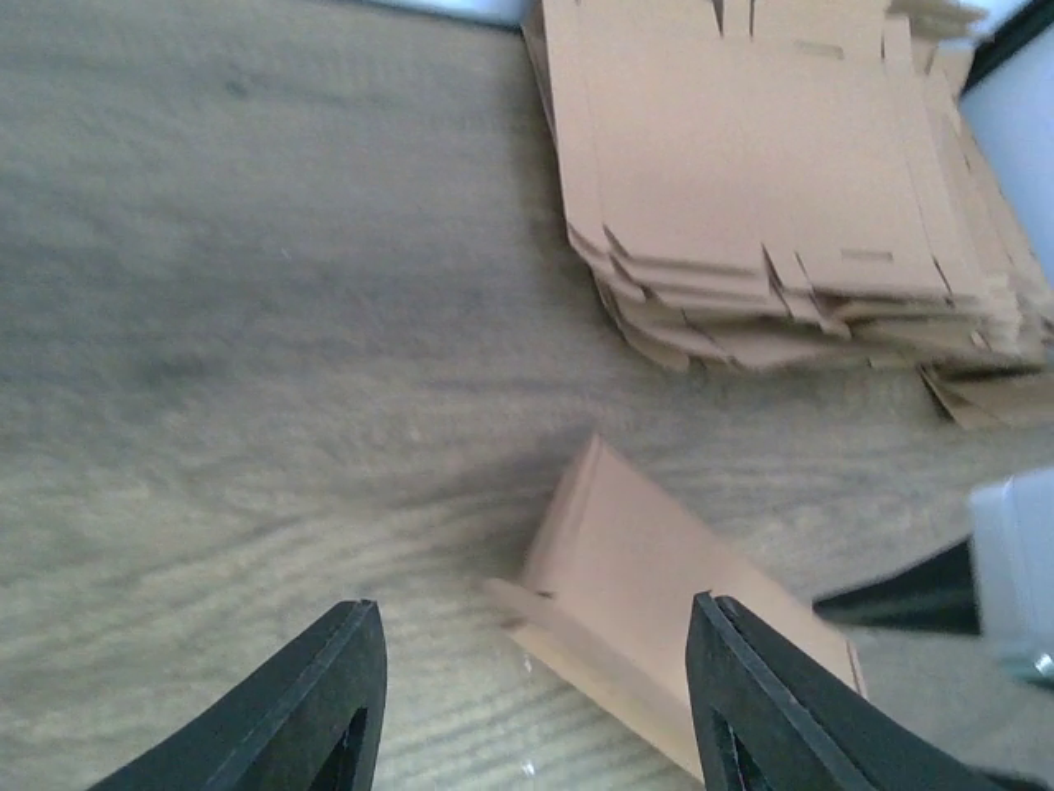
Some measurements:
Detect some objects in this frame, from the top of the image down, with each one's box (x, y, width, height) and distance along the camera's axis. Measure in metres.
- brown cardboard box: [524, 0, 530, 371], 0.489 m
- flattened cardboard box: [525, 0, 455, 297], 0.482 m
- flattened cardboard box: [921, 367, 133, 63], 0.520 m

